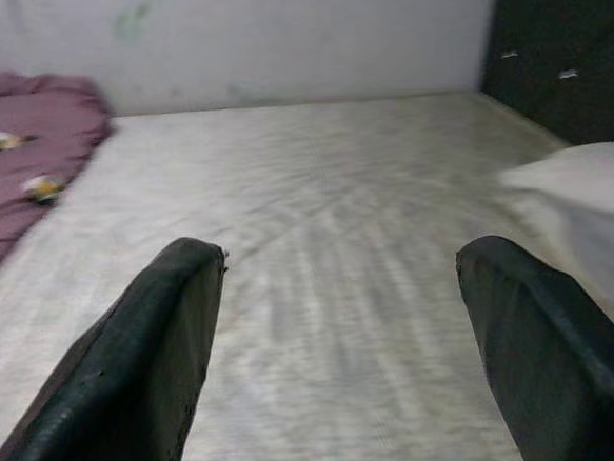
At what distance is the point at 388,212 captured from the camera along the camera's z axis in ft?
2.80

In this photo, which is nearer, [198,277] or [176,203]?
[198,277]

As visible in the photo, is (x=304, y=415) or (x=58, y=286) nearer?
(x=304, y=415)

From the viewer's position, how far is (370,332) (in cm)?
59.4

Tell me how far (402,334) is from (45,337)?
0.50 meters

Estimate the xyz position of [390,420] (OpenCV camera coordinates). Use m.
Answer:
(0.094, 0.213, 0.485)

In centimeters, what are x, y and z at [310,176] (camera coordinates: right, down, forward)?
(0.8, -12.5, 98.6)

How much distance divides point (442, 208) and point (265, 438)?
569 mm

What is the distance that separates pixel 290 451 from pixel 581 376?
1.499 feet

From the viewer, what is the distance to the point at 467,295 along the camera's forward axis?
0.337ft

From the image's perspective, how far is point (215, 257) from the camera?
9.7cm

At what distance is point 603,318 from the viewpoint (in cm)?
6.7

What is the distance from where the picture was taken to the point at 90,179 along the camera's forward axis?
1009mm

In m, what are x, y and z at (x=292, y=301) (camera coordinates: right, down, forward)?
(-0.022, 0.107, 0.650)

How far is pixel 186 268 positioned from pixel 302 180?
900mm

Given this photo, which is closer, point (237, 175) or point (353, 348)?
point (353, 348)

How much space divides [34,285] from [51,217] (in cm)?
22.7

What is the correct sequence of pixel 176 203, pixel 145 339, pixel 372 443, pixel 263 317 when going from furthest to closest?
1. pixel 176 203
2. pixel 263 317
3. pixel 372 443
4. pixel 145 339

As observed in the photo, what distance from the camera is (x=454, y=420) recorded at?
1.582 ft

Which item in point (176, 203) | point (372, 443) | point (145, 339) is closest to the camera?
point (145, 339)

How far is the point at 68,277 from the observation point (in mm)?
715

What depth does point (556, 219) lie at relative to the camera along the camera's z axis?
2.252 ft

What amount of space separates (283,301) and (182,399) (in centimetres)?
57.7
